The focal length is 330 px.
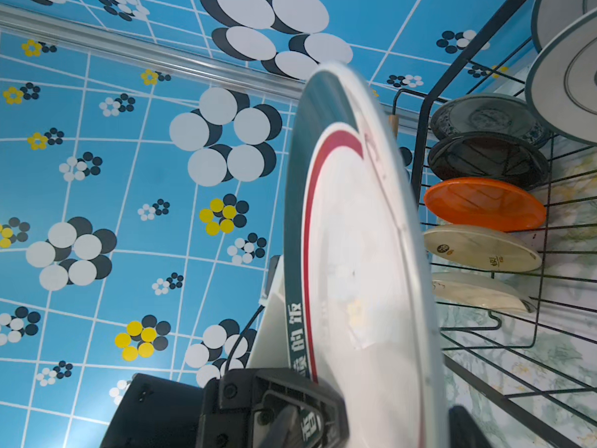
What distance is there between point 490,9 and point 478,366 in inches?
19.88

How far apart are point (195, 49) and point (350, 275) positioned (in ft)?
2.393

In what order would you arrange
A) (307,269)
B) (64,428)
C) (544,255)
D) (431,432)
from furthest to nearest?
(64,428) > (544,255) > (307,269) > (431,432)

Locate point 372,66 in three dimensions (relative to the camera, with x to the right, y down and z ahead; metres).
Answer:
(0.150, -0.290, 0.646)

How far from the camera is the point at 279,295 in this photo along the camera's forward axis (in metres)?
0.237

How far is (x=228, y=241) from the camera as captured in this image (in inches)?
30.54

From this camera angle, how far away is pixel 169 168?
784 mm

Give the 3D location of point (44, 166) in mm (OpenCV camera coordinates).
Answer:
(-480, -104, 783)

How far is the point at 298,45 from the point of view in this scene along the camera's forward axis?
2.119 ft

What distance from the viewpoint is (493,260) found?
421 millimetres

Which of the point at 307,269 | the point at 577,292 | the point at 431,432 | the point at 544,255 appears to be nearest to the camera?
the point at 431,432

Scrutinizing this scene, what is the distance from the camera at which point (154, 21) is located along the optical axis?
0.697m

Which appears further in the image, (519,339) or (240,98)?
(240,98)

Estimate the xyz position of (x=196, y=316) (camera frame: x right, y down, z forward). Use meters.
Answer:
(-0.206, 0.185, 0.766)

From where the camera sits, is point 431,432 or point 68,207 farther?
point 68,207

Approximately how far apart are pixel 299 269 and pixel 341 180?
8.3cm

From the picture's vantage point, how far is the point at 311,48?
644mm

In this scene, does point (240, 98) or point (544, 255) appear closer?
point (544, 255)

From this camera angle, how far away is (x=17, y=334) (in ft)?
2.511

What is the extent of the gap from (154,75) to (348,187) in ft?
2.543

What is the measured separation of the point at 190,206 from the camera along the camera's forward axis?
0.779m

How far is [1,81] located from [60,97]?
97mm

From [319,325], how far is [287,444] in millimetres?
106
